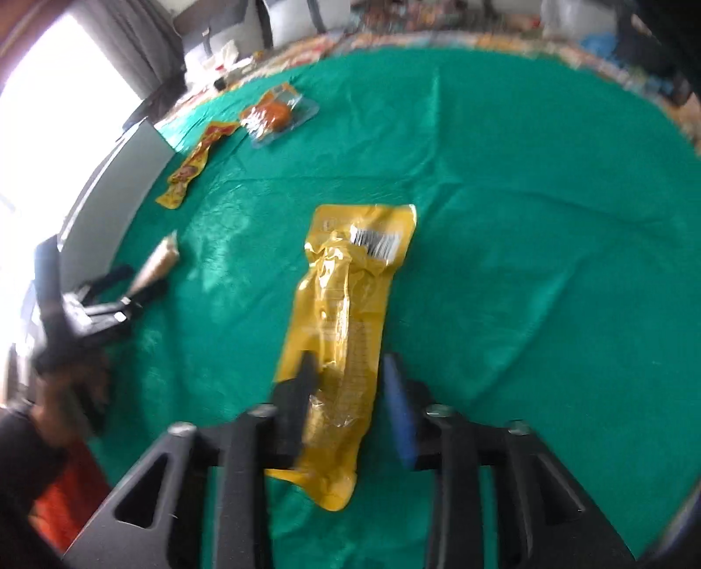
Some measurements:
Query: Would you say the spot at 175,91 is behind the spot at 489,385, depth-wise, from the camera's view? Answer yes or no.
Result: yes
Query: Checking: how far is the spot at 320,312 from my camera right now, in centimetres?
Result: ~12.1 cm
Query: Give me the range from the camera to the spot at 551,242. Give it in centimetres.
Result: ~13.5 cm
Query: From the camera, how far is the spot at 314,314, in centimetres?
Result: ~12.3 cm
